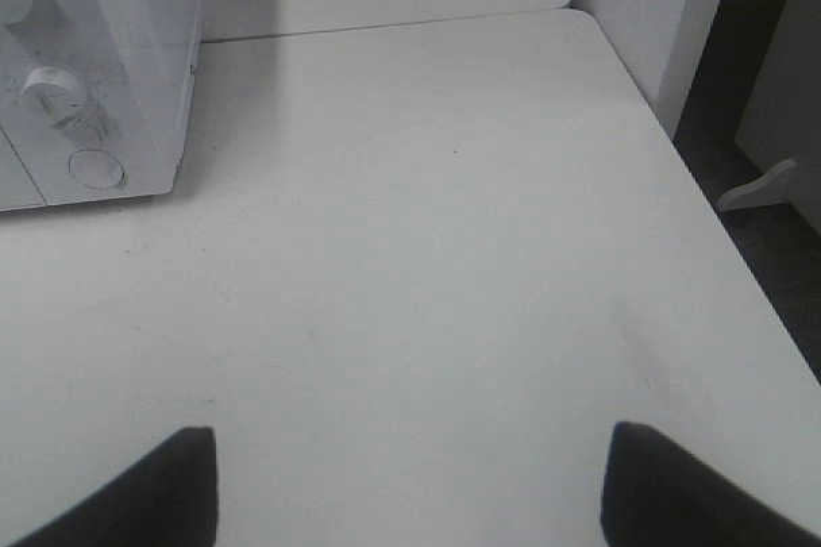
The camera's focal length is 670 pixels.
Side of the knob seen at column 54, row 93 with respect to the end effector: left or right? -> left
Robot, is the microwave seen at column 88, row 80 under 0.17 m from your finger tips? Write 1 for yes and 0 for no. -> 0
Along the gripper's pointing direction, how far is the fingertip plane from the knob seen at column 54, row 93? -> roughly 0.341 m
